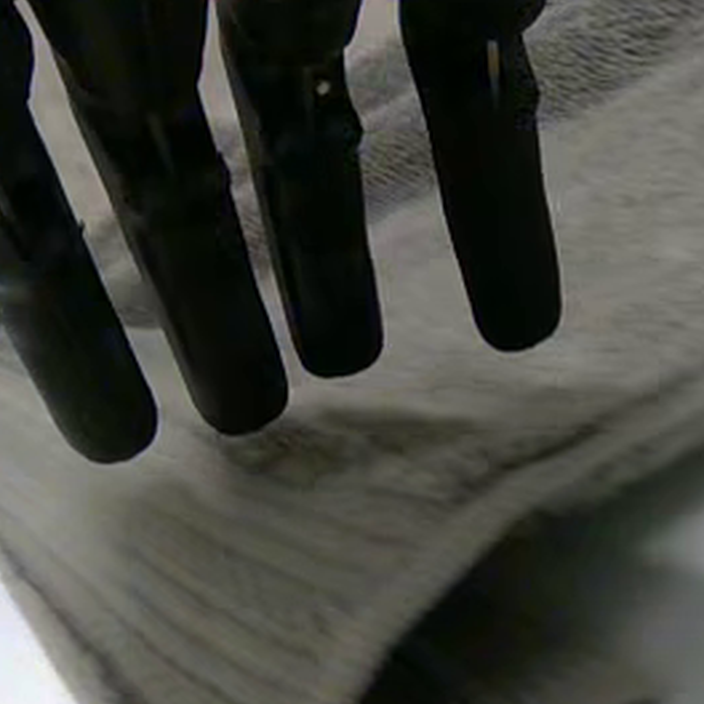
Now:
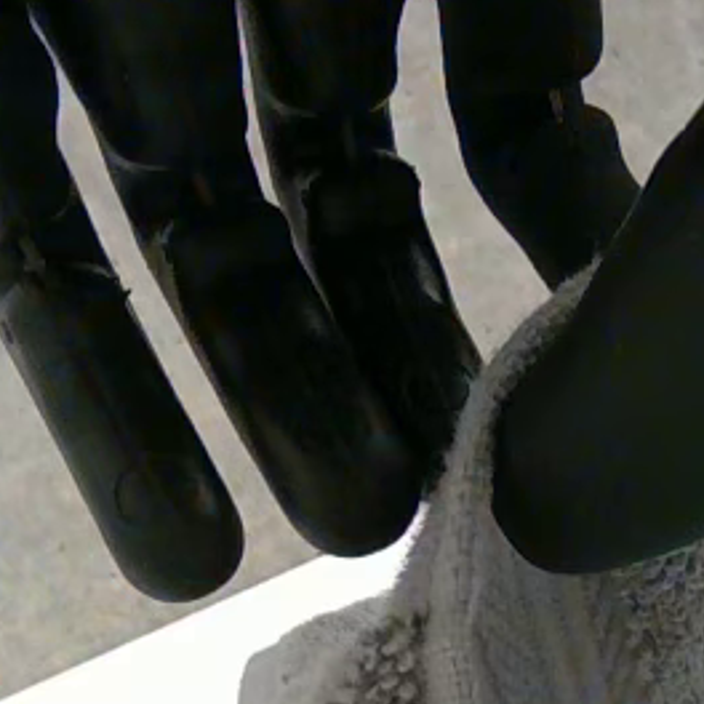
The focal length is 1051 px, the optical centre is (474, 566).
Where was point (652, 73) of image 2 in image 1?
out of view
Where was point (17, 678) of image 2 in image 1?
out of view
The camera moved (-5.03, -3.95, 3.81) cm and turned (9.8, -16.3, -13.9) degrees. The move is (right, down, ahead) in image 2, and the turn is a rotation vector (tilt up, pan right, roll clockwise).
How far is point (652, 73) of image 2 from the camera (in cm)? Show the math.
Match in image 1: out of view, so can't triangulate
Estimated depth ≈ 64.2 cm
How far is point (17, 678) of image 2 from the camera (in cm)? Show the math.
Match in image 1: out of view, so can't triangulate
Estimated depth ≈ 61.7 cm
